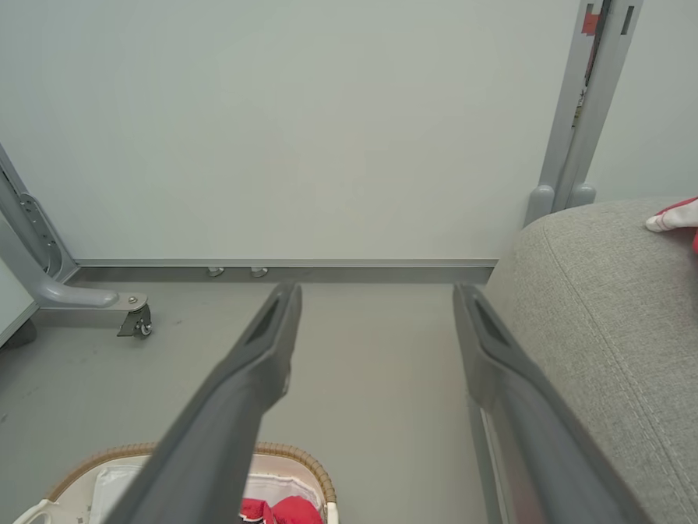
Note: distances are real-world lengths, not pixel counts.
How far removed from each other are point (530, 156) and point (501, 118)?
8.3 centimetres

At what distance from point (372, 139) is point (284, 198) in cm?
18.9

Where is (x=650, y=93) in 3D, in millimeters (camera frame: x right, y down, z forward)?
(436, -243, 522)

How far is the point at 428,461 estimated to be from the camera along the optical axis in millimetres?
508

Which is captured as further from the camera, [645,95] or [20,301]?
[20,301]

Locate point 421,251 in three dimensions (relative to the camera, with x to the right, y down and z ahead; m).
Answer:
(0.140, -0.019, 0.725)

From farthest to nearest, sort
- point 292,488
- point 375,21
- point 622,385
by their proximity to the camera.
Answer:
1. point 375,21
2. point 292,488
3. point 622,385

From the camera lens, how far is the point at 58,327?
770mm

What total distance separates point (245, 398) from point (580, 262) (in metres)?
0.324

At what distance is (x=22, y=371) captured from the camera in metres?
0.686

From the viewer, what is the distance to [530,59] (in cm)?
51.8

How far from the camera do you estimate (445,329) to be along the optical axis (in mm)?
692

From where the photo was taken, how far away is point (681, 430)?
0.197 metres

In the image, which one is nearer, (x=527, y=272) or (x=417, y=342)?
(x=527, y=272)

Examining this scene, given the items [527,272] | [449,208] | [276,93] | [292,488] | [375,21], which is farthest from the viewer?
[449,208]

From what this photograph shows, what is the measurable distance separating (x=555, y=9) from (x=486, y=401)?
1.933 feet

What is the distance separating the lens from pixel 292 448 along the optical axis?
0.389m

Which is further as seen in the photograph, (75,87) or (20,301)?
(20,301)

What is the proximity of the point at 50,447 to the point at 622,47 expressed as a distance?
99.9cm

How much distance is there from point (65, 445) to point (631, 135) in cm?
97.5

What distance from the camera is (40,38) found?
555 mm

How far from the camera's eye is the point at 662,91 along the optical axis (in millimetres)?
518

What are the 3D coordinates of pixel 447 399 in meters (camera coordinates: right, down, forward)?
(0.151, 0.211, 0.578)
